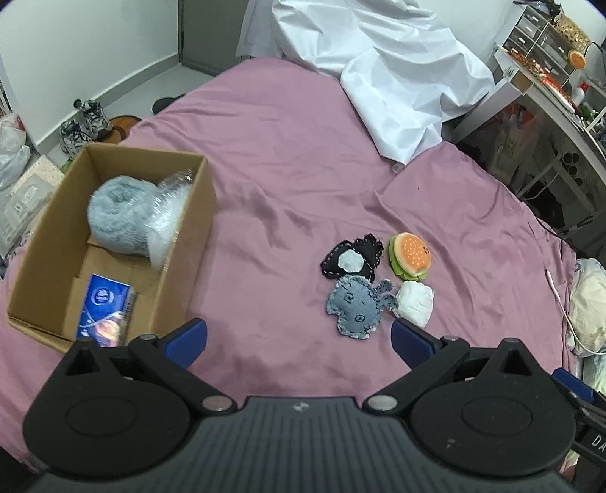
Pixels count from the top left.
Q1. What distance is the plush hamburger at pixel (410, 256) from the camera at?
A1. about 30.0 centimeters

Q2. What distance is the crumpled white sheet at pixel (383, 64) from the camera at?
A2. about 50.3 centimeters

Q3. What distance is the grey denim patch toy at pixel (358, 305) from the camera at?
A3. about 26.4 centimeters

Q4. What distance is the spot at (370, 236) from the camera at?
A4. about 30.0 centimeters

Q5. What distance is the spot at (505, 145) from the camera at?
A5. about 63.8 centimeters

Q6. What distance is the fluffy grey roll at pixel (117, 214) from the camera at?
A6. about 21.5 centimeters

